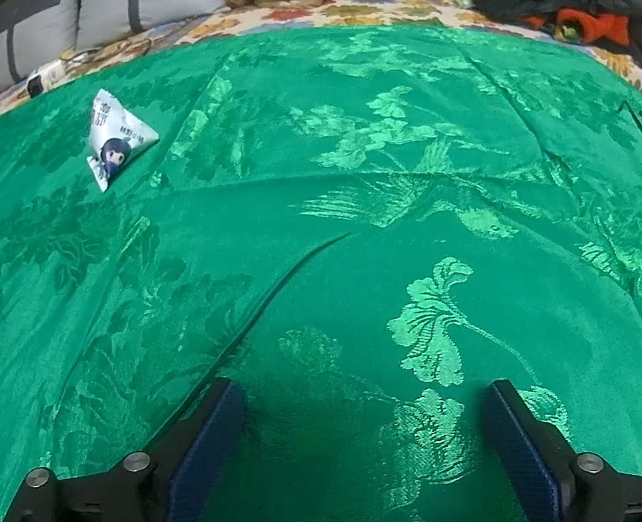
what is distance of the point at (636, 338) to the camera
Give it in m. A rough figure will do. ~0.11 meters
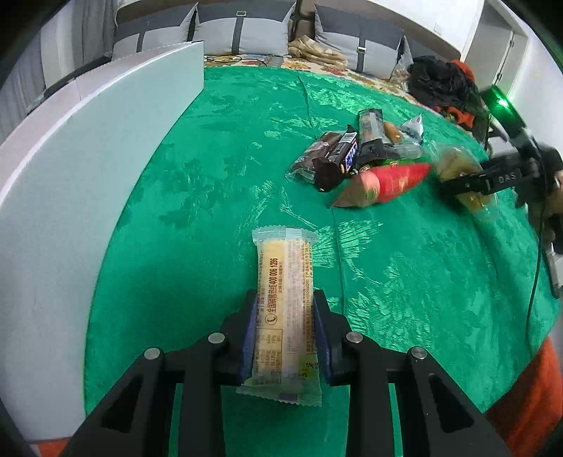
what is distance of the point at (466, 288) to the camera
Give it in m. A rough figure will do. ~0.15 meters
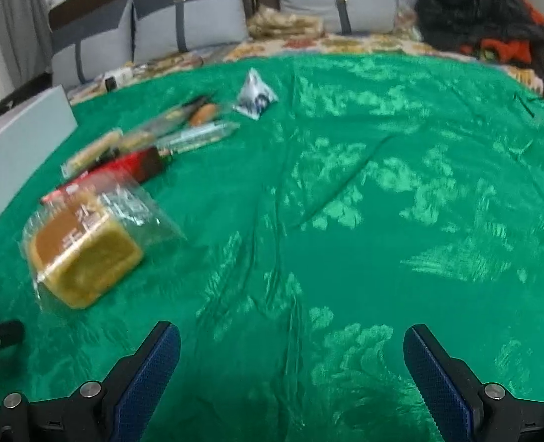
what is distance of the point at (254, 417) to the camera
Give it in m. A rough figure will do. ~0.13 meters
